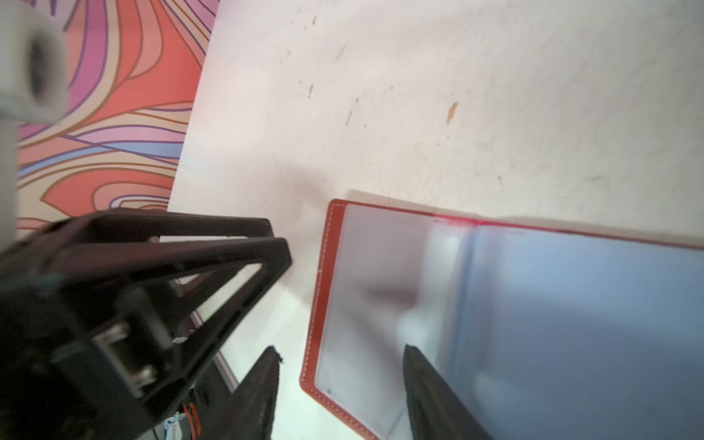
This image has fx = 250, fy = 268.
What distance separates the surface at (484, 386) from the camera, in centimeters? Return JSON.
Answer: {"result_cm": 9.0}
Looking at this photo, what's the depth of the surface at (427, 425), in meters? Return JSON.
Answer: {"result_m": 0.076}
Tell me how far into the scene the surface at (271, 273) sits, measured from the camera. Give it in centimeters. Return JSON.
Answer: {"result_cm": 12.1}
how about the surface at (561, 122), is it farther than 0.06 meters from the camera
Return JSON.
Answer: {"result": true}
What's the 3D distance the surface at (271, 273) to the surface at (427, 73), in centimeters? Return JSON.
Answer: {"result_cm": 12.8}
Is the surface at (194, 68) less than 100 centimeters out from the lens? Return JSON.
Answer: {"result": true}
